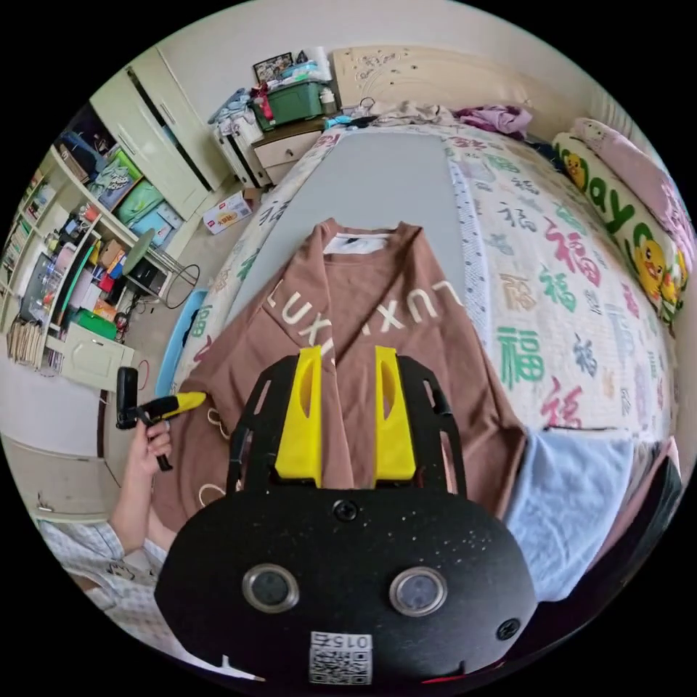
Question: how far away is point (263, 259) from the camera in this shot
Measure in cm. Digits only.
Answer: 39.8

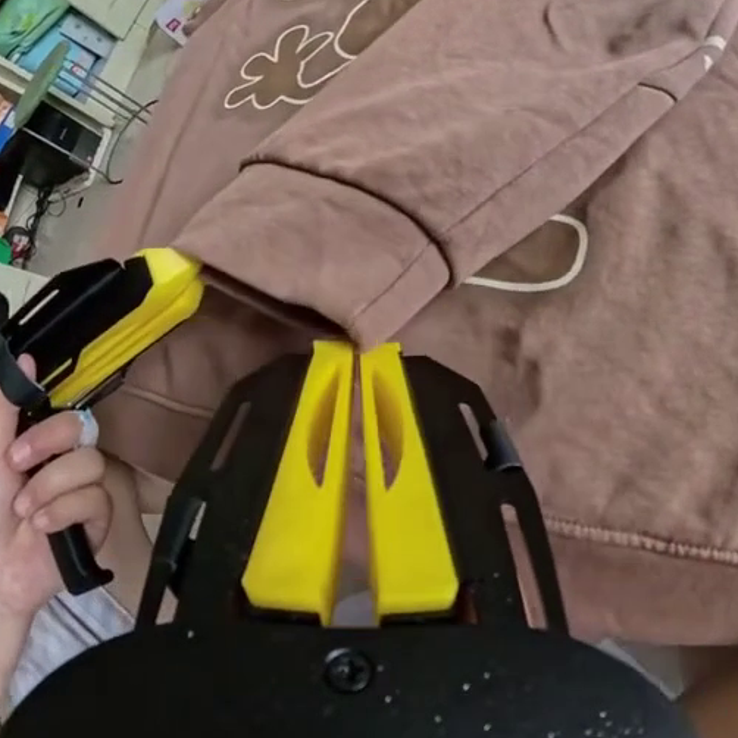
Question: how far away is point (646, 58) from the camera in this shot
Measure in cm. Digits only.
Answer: 14.5

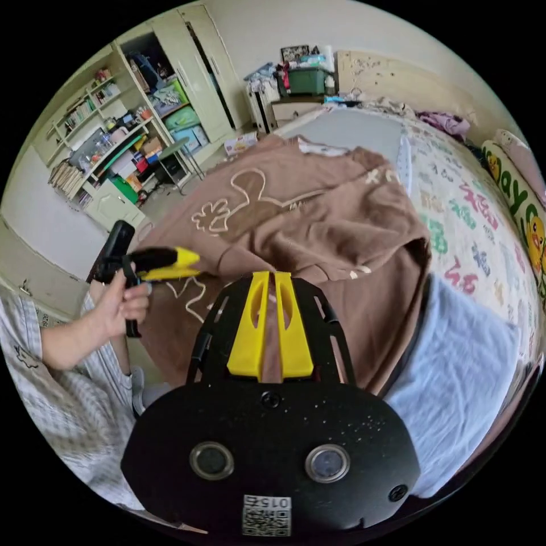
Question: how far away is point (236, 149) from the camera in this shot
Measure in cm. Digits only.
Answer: 136.4

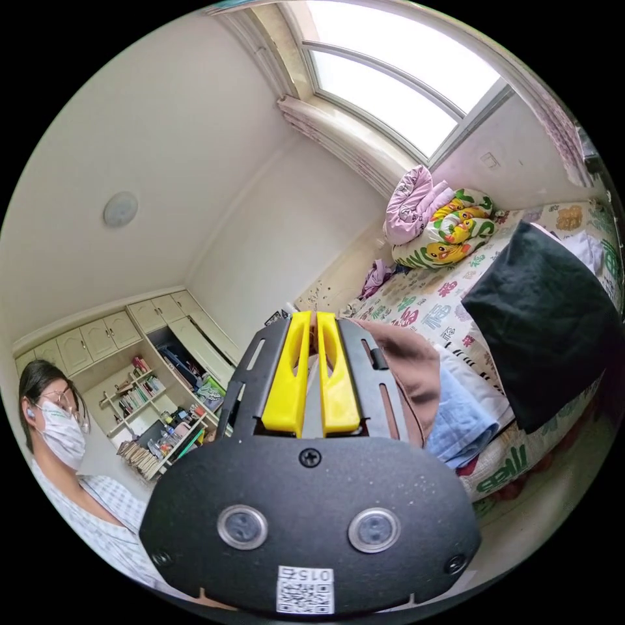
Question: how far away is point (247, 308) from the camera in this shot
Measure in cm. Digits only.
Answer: 275.5

